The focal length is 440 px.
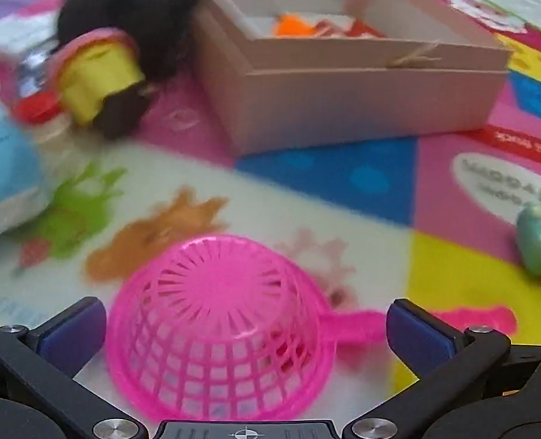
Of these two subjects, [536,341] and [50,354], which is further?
[536,341]

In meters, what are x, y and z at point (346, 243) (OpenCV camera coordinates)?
(0.035, 0.011, 0.201)

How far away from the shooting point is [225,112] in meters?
0.241

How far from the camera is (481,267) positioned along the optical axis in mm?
202

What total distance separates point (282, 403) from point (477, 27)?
0.294m

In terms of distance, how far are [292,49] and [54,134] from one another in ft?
0.391

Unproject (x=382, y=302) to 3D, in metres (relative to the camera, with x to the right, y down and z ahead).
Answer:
(0.047, 0.035, 0.179)

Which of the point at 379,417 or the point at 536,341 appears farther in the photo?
the point at 536,341

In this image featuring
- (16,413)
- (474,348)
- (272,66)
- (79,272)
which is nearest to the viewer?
(16,413)

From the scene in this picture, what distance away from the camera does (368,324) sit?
16.9 cm

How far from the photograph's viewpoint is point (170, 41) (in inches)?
9.89

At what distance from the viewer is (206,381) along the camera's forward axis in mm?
117

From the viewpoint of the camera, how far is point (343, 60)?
21.5 cm

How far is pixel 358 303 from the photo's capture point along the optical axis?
0.177 meters

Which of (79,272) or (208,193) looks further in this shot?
(208,193)

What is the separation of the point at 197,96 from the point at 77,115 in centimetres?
8.4

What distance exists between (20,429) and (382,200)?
0.666ft

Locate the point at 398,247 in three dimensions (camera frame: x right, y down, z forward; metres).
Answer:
(0.061, 0.014, 0.205)

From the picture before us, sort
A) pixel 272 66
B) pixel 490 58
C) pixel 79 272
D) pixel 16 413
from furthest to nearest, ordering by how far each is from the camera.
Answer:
pixel 490 58 → pixel 272 66 → pixel 79 272 → pixel 16 413

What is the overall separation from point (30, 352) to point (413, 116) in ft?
0.819

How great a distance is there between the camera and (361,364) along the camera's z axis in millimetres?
156

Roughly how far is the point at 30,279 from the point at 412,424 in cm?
15.8

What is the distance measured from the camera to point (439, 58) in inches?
9.34
